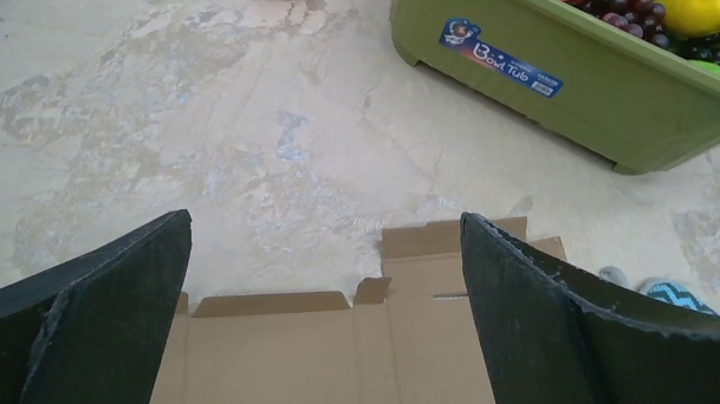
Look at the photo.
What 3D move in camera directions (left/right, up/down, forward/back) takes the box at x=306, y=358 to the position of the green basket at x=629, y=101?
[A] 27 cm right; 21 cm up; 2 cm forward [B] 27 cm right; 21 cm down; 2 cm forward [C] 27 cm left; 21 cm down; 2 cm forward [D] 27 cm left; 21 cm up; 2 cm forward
A
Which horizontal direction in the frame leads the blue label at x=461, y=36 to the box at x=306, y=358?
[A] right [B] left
B
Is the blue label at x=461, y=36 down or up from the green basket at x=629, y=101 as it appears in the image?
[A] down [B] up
B
